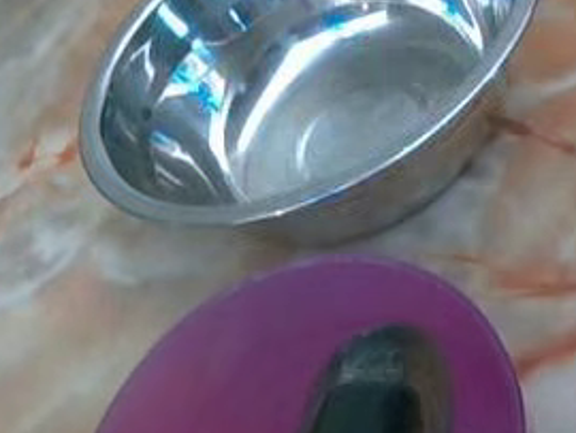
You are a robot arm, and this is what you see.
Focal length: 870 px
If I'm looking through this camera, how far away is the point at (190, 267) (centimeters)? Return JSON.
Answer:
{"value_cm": 29.1}
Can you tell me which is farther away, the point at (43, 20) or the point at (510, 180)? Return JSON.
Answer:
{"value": "point at (43, 20)"}
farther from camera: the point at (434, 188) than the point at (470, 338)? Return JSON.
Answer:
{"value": true}
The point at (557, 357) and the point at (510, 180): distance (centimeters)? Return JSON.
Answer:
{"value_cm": 6.3}
